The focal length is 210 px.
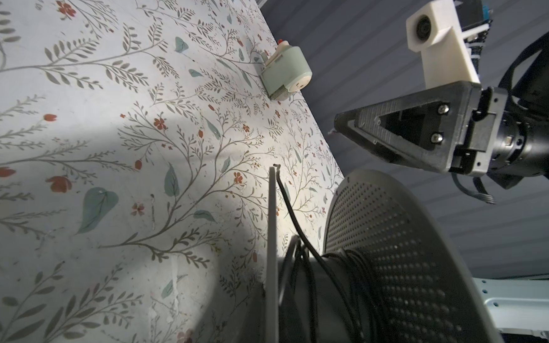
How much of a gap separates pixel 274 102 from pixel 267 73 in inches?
2.19

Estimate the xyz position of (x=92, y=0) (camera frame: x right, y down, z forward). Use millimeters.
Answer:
(-179, -157, 207)

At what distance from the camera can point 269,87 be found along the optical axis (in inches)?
16.89

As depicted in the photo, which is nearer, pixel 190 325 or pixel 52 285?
pixel 52 285

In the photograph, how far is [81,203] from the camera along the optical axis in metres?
0.14

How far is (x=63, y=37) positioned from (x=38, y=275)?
6.83 inches

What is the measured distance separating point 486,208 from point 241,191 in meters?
0.67

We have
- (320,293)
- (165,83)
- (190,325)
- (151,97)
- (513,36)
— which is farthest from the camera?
(513,36)

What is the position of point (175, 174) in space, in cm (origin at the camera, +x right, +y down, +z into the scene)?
(-9.8, 0.3, 20.8)

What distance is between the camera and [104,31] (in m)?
0.20

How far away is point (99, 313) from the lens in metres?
0.13

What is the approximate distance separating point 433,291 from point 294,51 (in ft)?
1.34

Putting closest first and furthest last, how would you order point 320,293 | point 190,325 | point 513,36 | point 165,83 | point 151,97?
point 320,293 → point 190,325 → point 151,97 → point 165,83 → point 513,36

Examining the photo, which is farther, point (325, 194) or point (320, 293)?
point (325, 194)

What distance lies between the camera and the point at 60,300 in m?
0.12

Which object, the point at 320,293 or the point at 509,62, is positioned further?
the point at 509,62

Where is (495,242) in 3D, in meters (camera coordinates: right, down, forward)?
(0.596, 0.179, 0.579)

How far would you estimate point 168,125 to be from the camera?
0.730 feet

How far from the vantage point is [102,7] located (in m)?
0.21

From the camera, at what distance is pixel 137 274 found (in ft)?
0.50

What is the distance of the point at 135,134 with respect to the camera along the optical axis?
19.1 centimetres

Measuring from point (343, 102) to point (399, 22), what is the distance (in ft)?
0.69
